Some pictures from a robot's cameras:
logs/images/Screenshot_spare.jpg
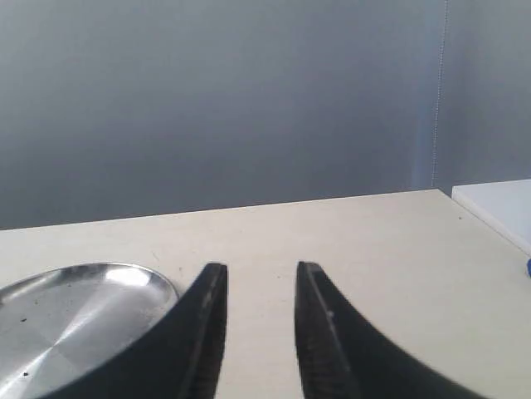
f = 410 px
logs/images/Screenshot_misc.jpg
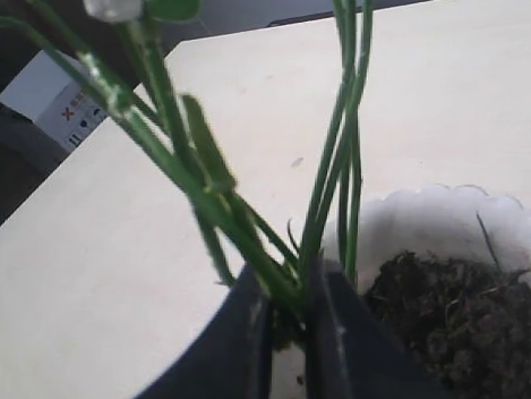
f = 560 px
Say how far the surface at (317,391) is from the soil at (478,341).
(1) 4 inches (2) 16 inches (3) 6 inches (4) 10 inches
1
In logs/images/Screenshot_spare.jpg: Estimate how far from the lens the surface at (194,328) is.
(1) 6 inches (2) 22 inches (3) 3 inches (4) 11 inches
3
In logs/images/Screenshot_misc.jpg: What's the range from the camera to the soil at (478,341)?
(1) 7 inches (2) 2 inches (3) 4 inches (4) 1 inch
1
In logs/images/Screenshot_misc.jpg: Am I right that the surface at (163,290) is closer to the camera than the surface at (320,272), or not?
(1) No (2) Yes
1
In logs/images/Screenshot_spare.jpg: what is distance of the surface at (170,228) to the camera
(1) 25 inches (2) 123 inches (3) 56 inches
1
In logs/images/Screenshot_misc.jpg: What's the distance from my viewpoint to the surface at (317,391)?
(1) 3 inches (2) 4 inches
2
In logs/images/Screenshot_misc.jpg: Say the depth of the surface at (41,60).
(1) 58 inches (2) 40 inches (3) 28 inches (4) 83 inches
1
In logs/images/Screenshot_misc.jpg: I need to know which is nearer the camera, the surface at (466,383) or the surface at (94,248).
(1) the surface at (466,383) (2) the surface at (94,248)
1
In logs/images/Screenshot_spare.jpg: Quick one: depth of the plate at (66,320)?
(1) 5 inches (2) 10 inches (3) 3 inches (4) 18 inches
4
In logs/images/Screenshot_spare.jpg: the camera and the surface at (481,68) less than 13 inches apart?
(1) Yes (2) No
2
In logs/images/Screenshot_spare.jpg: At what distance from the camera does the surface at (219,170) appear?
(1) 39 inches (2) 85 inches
1
